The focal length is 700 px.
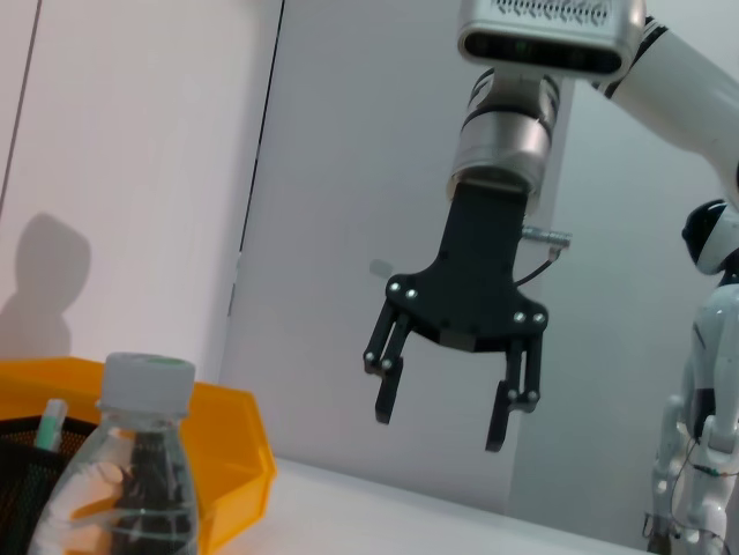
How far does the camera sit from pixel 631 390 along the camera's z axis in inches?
101.49

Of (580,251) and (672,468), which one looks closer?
(672,468)

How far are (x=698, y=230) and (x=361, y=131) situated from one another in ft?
4.955

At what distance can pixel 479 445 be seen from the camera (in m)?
0.876

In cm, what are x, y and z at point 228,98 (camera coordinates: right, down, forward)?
(-16.8, -22.9, 89.2)

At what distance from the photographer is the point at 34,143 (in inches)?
23.87

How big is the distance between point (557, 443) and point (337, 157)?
1.995m

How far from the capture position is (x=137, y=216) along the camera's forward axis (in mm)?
755

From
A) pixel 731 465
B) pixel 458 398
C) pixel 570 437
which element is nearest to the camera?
pixel 458 398

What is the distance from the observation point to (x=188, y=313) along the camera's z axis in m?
0.877

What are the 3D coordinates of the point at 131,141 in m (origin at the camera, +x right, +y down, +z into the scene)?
(-0.236, -0.143, 0.727)

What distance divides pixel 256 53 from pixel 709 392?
1.569m

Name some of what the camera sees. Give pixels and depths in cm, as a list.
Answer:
- bottle (128,464): 24.2 cm
- trash can (225,444): 60.0 cm

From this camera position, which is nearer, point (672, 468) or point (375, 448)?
point (375, 448)

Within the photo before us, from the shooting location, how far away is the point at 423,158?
924 millimetres

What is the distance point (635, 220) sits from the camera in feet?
8.614

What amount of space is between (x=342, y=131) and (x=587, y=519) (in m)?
2.109

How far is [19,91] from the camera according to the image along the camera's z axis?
584 millimetres
